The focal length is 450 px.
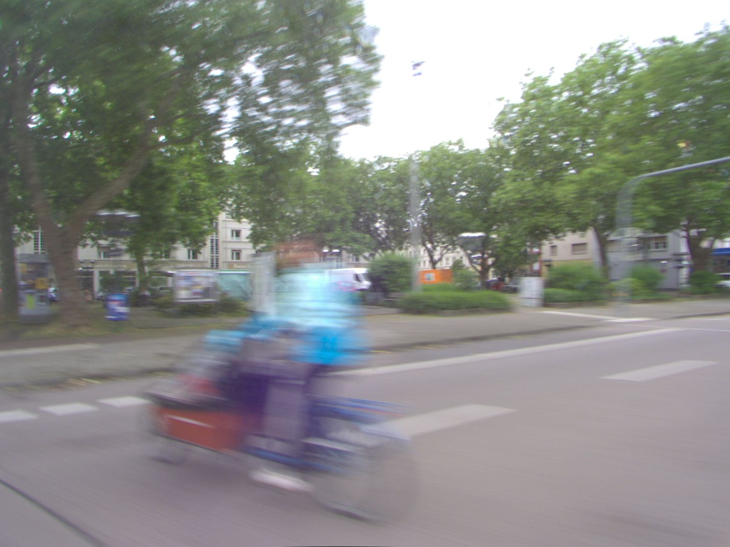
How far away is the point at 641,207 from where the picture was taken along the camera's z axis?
106 ft

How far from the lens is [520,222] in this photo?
51.3m

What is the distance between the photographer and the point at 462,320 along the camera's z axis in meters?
17.6

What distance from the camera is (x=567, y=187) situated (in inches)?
1465

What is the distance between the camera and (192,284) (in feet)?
49.5

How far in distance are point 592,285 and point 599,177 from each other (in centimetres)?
1367

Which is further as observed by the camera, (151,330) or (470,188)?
(470,188)

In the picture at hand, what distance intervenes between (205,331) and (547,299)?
59.2ft

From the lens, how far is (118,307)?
14.3m

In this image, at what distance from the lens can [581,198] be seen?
117 ft

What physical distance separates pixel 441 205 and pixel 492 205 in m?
6.20

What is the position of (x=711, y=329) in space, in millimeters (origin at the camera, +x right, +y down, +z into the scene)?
(11097, 1757, 15095)

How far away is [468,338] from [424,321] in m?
4.37

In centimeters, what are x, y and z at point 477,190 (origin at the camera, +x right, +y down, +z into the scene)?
(1313, -943, 5399)

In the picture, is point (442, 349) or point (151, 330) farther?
point (151, 330)

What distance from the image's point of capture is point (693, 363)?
9.15m

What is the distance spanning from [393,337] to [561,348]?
4.27 m

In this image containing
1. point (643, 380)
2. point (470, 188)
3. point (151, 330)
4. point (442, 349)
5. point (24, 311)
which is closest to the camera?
point (643, 380)

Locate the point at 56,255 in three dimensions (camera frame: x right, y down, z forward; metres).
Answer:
(-10.59, -0.58, 14.74)

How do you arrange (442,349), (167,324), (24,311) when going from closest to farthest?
(442,349)
(167,324)
(24,311)

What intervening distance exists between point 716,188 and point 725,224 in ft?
8.15

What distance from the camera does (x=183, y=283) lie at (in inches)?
587

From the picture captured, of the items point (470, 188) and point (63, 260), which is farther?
point (470, 188)
